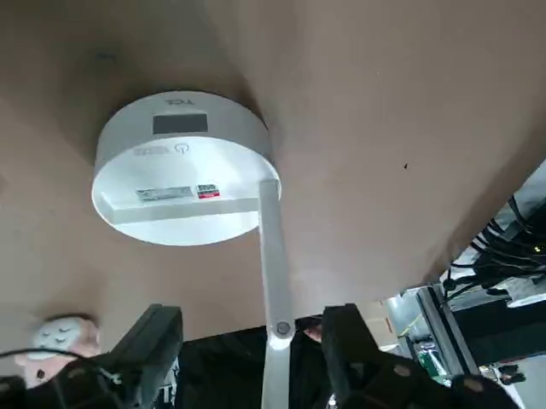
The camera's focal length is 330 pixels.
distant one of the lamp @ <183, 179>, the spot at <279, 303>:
lamp @ <183, 179>
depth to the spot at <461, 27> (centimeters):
18.4
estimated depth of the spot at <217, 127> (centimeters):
17.7
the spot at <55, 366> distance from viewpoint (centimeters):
39.3
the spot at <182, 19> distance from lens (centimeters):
15.4
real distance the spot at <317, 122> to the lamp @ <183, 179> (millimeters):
97
